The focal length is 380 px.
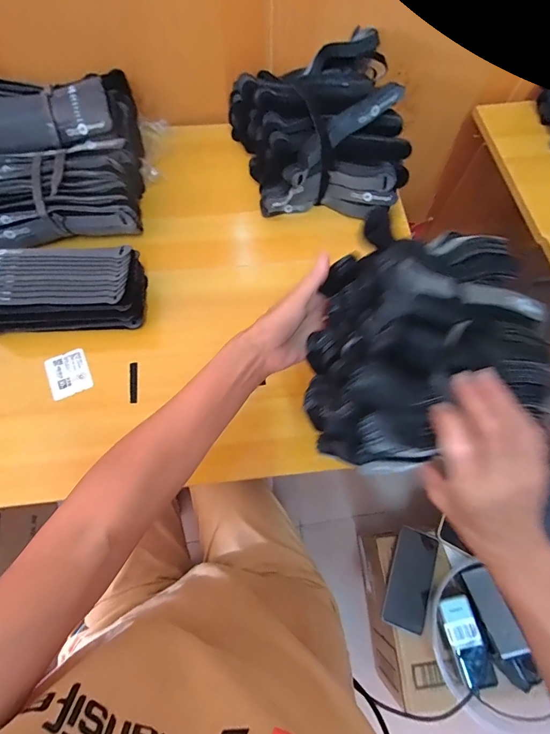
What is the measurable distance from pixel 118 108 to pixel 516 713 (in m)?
1.063

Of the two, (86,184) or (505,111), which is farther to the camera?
(505,111)

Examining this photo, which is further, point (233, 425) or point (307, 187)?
point (307, 187)

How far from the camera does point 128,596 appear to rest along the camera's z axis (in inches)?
18.09

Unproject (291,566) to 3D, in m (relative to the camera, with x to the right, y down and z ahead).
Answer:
(0.021, 0.246, 0.467)

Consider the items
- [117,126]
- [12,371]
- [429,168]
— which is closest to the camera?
[12,371]

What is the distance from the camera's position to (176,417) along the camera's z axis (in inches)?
12.84

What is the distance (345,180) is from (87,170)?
35.5 cm

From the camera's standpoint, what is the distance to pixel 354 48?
0.569m

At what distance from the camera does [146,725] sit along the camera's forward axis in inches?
8.13

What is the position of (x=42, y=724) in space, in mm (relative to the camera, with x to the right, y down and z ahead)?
(-114, 174, 184)

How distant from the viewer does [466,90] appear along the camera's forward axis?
690 millimetres

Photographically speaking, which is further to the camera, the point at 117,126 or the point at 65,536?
the point at 117,126

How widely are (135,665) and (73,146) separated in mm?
610

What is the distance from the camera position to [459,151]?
83.3cm

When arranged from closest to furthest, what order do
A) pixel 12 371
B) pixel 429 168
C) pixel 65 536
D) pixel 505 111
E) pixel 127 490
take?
pixel 65 536, pixel 127 490, pixel 12 371, pixel 505 111, pixel 429 168

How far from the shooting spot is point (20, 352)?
0.496 m

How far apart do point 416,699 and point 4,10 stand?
1.497 m

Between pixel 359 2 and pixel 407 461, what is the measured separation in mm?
659

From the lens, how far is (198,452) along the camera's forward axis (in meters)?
0.336

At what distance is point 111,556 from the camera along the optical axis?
0.284 meters

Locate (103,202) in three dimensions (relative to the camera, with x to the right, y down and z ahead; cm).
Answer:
(-22.4, -21.5, 49.4)

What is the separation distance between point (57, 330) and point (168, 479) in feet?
0.971
